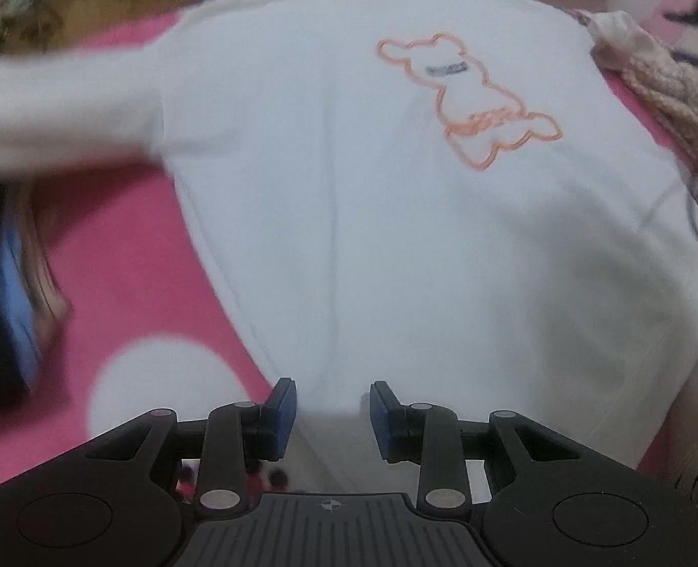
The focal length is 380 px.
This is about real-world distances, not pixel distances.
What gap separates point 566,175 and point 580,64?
9.92 inches

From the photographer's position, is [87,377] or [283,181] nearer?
[87,377]

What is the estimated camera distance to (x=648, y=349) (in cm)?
22.7

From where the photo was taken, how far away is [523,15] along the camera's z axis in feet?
1.257

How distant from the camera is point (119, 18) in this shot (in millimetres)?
1129

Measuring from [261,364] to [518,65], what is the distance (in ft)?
1.286

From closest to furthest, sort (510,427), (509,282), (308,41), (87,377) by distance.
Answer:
(510,427), (87,377), (509,282), (308,41)

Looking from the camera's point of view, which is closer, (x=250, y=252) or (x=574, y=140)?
(x=250, y=252)

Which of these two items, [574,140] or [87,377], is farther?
[574,140]

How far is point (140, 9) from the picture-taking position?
1156mm

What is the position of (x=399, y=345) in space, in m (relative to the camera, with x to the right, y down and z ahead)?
(0.027, 0.033, 0.201)

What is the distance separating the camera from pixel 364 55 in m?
0.287

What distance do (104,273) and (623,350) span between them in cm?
35.4

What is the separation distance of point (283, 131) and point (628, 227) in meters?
0.299

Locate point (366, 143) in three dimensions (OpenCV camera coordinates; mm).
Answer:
(13, -97, 252)

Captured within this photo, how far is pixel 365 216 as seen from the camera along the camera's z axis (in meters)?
0.230

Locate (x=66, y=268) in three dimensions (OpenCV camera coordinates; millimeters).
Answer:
(-178, -11, 193)

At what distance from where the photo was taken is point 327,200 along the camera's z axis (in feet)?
0.755

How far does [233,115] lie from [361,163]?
0.096 metres

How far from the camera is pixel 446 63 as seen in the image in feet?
1.000

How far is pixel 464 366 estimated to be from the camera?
201mm

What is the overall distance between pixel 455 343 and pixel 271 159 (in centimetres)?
16.0

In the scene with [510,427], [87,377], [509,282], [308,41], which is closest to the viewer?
[510,427]
